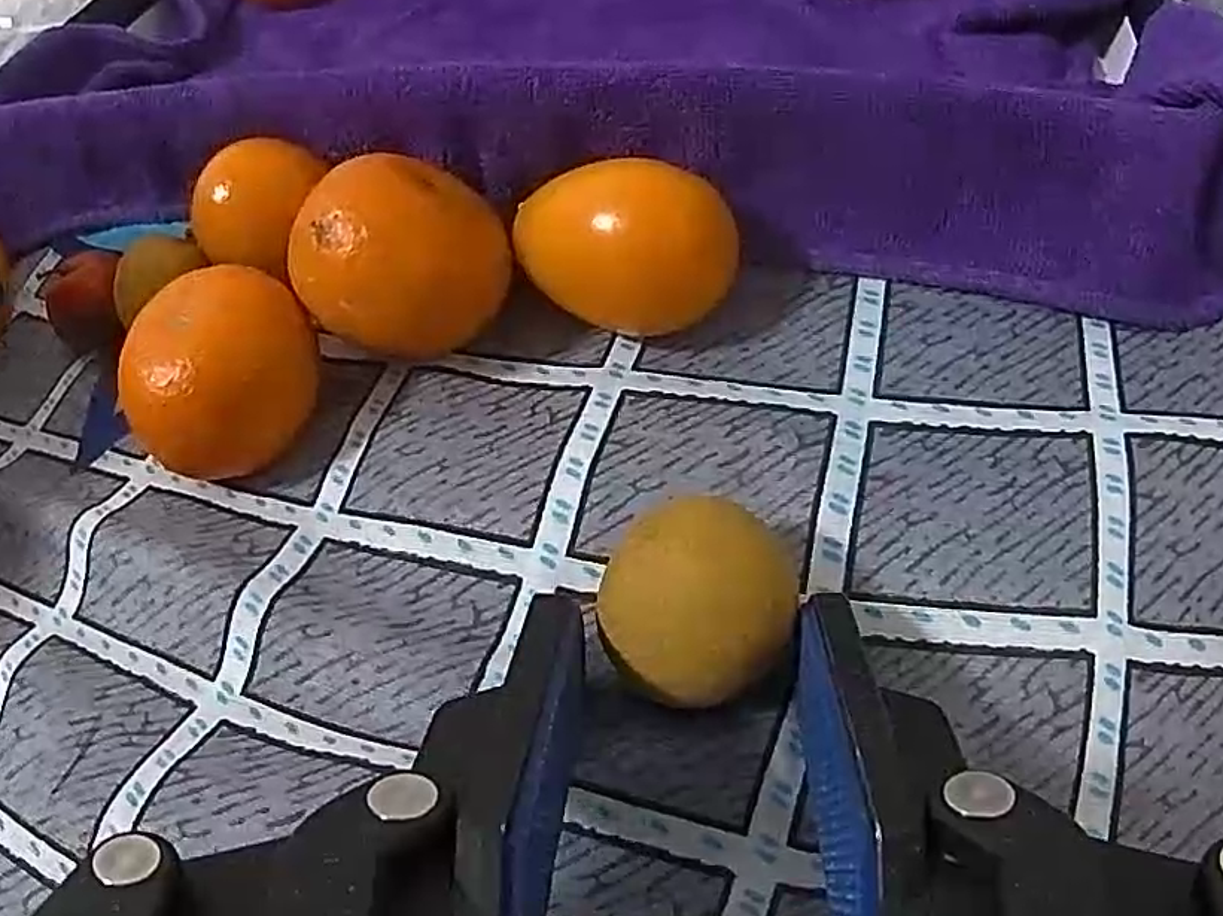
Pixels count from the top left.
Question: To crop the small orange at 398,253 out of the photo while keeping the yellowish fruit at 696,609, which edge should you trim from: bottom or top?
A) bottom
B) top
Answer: B

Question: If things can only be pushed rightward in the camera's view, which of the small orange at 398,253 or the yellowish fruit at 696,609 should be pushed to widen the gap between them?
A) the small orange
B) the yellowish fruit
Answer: B

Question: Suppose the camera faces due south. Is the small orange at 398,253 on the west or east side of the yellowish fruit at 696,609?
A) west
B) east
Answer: B

